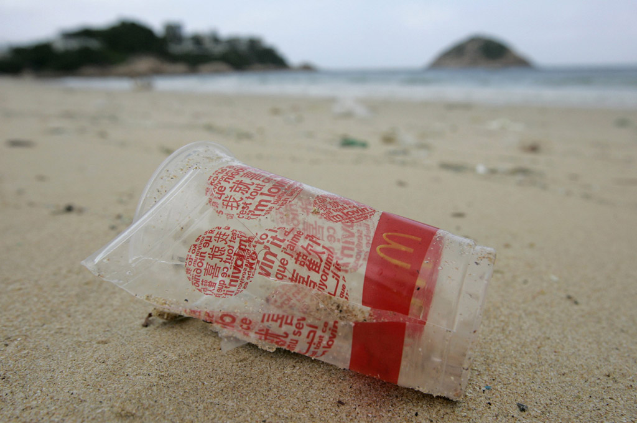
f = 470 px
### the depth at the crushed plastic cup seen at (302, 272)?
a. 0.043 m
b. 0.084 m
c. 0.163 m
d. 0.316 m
c.

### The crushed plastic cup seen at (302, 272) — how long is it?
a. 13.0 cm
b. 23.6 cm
a.

